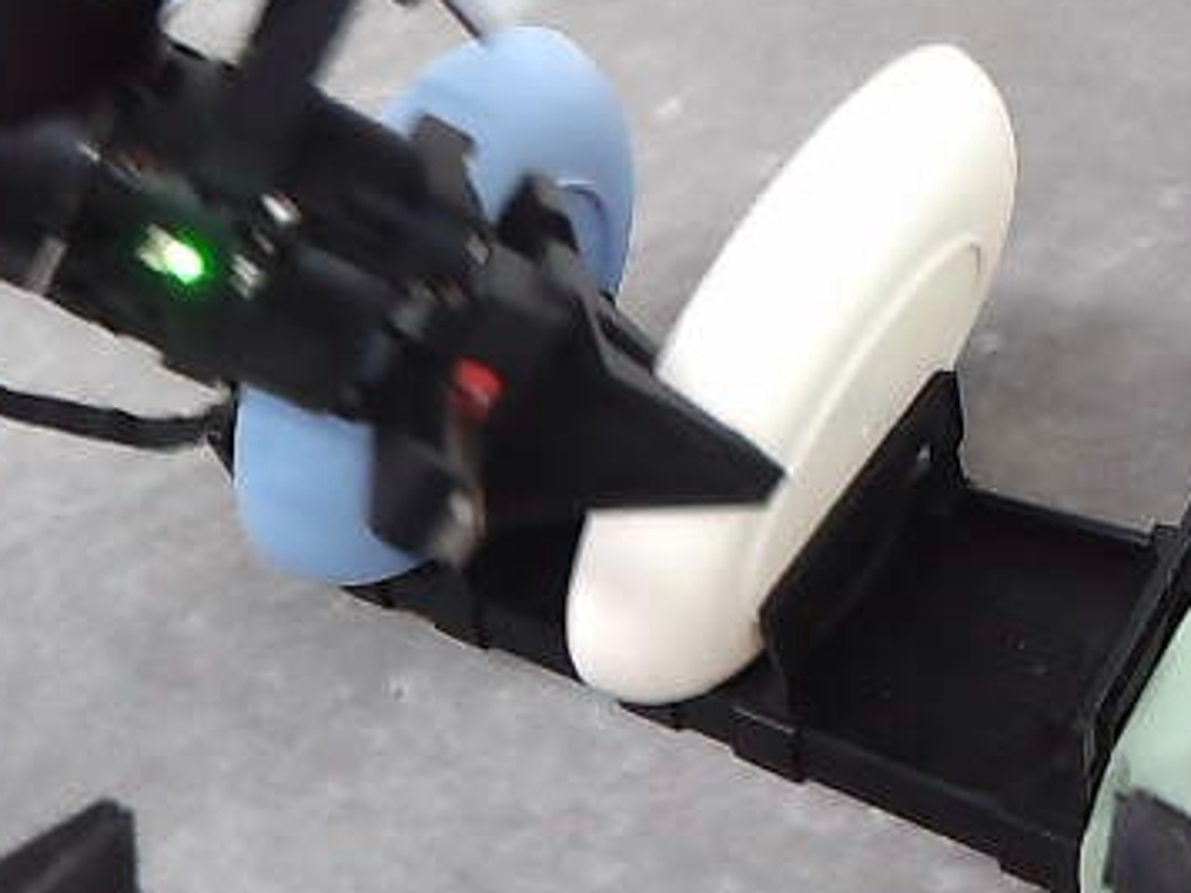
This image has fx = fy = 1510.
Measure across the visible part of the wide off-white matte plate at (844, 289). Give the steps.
Physical size ≈ 18.6 cm
Opposite edges: (585, 679), (989, 80)
Size in pixels = √((989 − 585)² + (679 − 80)²) = 723 px
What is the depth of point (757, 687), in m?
0.458
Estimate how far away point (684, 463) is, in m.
0.343
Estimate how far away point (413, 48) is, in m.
0.860
